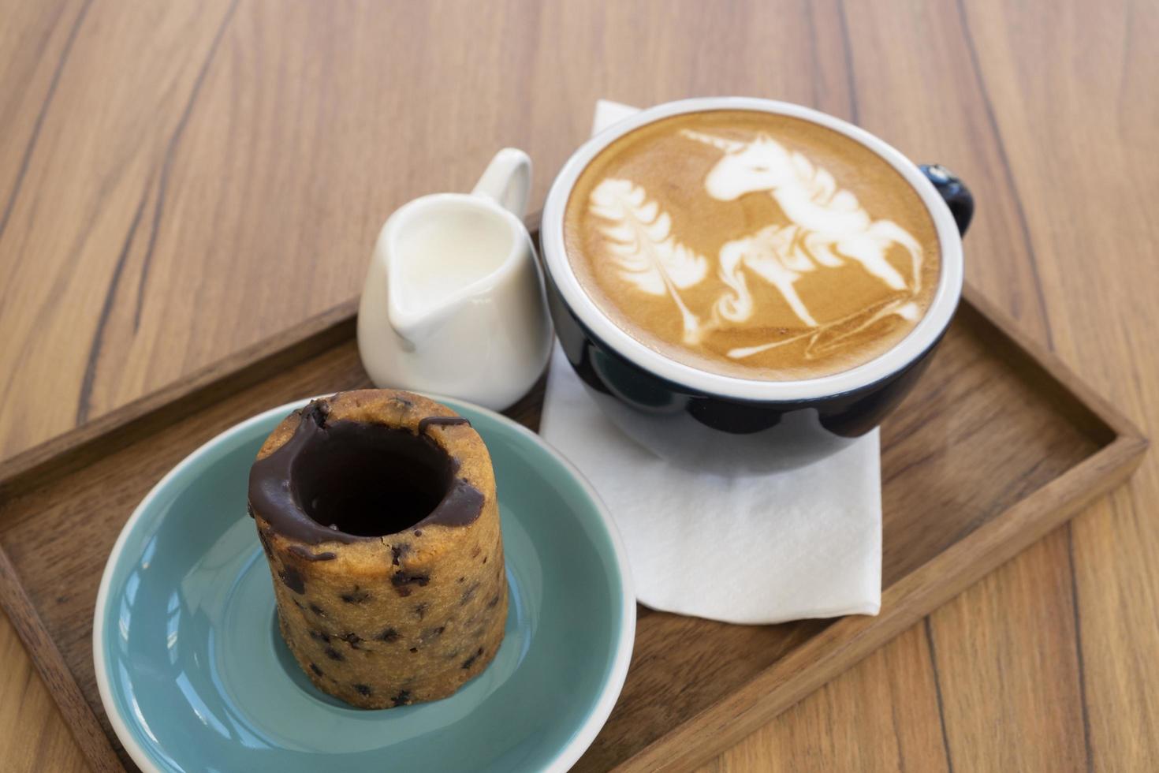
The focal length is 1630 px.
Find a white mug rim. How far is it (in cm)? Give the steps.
Pixel: (732, 382)
Endpoints: (540, 232), (961, 294)
Size in the image = √((961 − 540)² + (294 − 232)²) = 426 px
Actual size ≈ 11.1 cm
Distance = focal length × actual size / size in the image = 1630 × 11.1 / 426 = 42.5 cm
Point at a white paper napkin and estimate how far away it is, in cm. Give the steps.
Pixel: (725, 517)
Endpoints: (545, 397), (874, 610)
Size in the image = √((874 − 545)² + (610 − 397)²) = 392 px
Actual size ≈ 10.8 cm
Distance = focal length × actual size / size in the image = 1630 × 10.8 / 392 = 44.9 cm
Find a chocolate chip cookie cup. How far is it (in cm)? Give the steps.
Pixel: (381, 545)
Endpoints: (347, 392), (416, 700)
Size in the image = √((416 − 347)² + (700 − 392)²) = 316 px
Actual size ≈ 7.5 cm
Distance = focal length × actual size / size in the image = 1630 × 7.5 / 316 = 38.7 cm
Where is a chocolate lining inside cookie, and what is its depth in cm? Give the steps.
Pixel: (358, 482)
Endpoints: (249, 478), (481, 494)
Size in the image = √((481 − 249)² + (494 − 478)²) = 233 px
Actual size ≈ 5.6 cm
Distance = focal length × actual size / size in the image = 1630 × 5.6 / 233 = 39.2 cm
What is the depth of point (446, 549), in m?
0.368
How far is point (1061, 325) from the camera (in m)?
0.529
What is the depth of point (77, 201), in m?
0.551
